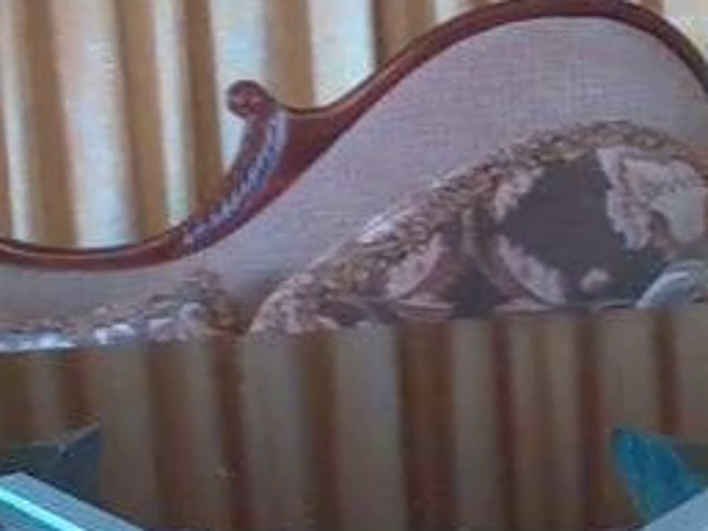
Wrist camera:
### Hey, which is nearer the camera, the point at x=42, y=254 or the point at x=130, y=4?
The point at x=42, y=254

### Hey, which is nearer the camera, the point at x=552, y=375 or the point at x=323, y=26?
The point at x=552, y=375

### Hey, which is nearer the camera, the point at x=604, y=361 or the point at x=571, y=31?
The point at x=604, y=361

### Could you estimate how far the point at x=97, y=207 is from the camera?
2.34 meters

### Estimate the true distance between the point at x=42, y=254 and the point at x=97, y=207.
0.54 meters

